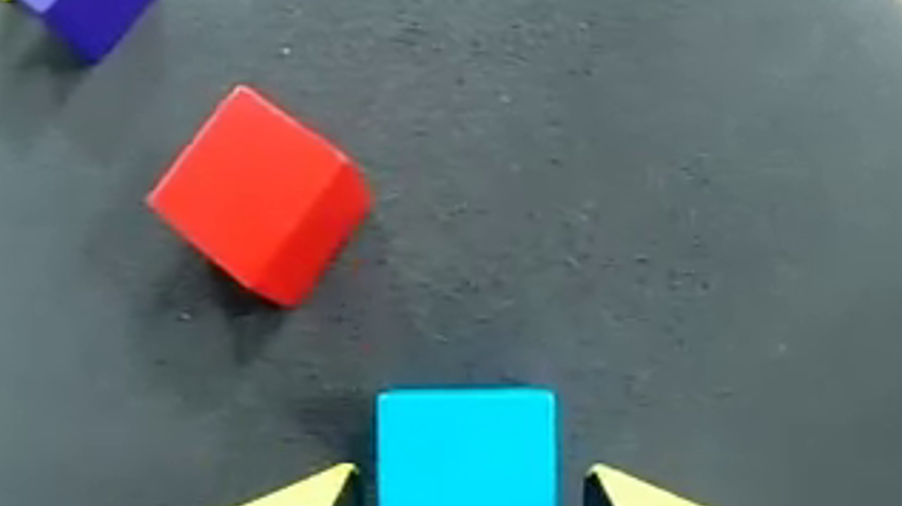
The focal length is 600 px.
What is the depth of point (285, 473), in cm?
12.3
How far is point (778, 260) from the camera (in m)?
0.136
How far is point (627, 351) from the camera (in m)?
0.131
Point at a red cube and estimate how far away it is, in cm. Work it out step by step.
Location: (260, 194)
Edges: (214, 264), (313, 132)
Apparent size = sqrt((313 - 214)^2 + (264 - 132)^2) = 165 px
Physical size: about 3.1 cm
Depth = focal length * physical size / apparent size = 600 * 3.1 / 165 = 11.3 cm
